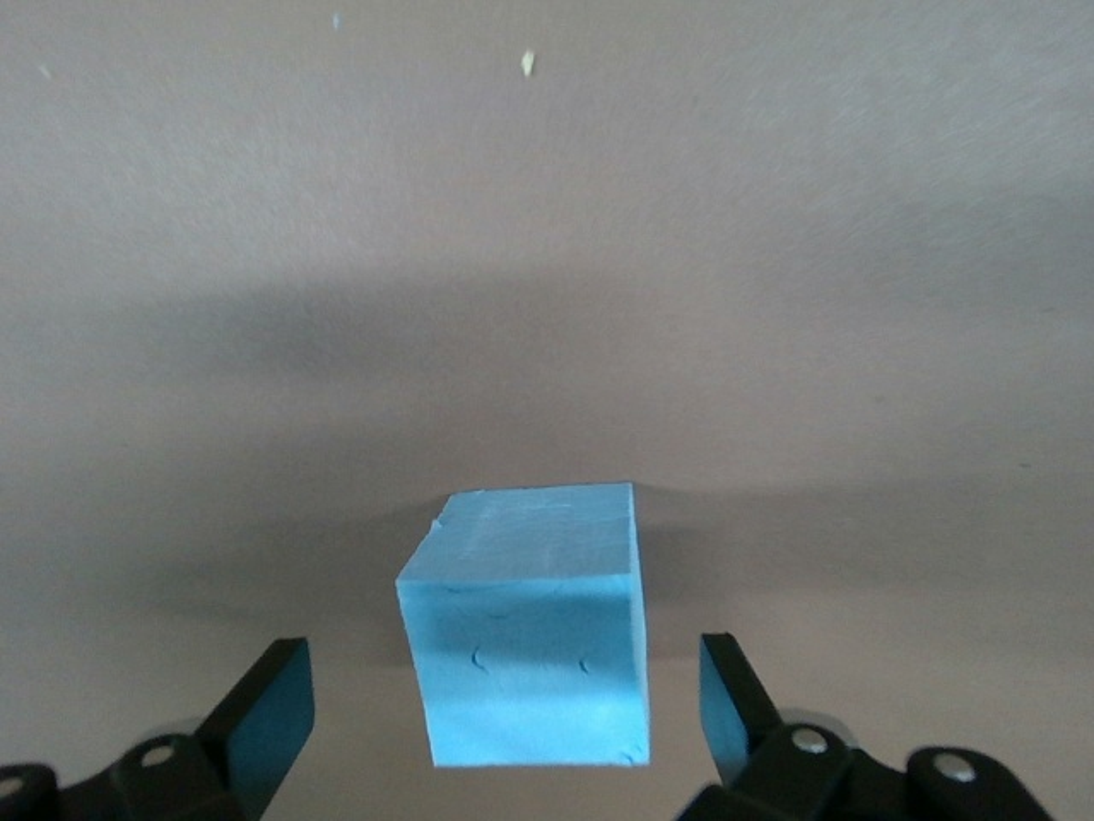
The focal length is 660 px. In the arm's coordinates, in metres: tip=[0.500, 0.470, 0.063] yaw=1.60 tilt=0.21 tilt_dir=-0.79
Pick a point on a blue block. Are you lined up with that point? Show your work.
Blue block: pixel (518, 589)
Where the gripper would land: (507, 654)
Error right in the image ≈ 0.004 m
Error up in the image ≈ 0.021 m
Image right, in the arm's axes = (cos(yaw), sin(yaw)) = (cos(1.60), sin(1.60)) = (-0.029, 1.000)
Image up, in the arm's axes = (-sin(yaw), cos(yaw)) = (-1.000, -0.029)
Move = error right × image right + error up × image up = 0.004 × (-0.029, 1.000) + 0.021 × (-1.000, -0.029) = (-0.021, 0.003) m
Target = tip + move = (0.500, 0.470) + (-0.021, 0.003) = (0.479, 0.473) m
Distance to move = √((-0.021)² + 0.003²) = 0.021 m
Lined up (within 0.02 m)? 0.021 ≥ 0.02, so no
